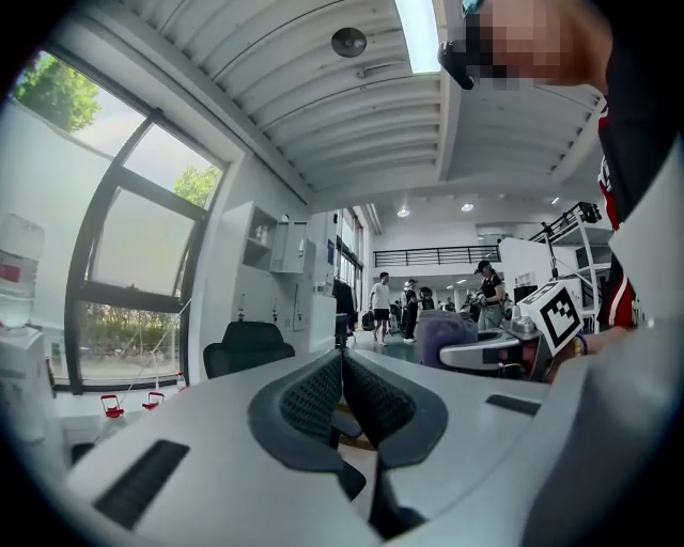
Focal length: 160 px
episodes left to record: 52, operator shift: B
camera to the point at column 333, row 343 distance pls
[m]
2.00m or so.

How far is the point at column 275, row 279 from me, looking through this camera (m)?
I'd say 1.22m.

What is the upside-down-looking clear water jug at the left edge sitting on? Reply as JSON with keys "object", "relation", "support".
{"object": "water jug", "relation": "on", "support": "white water dispenser"}

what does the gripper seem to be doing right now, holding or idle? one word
Idle

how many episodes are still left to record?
There are 52 episodes left to record.

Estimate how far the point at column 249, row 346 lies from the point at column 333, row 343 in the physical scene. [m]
Around 1.36m, point to point.

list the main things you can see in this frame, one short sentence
There's a black and white gripper, a window, a dark chair, a white cabinet, a black and white square marker, a railing and several people.

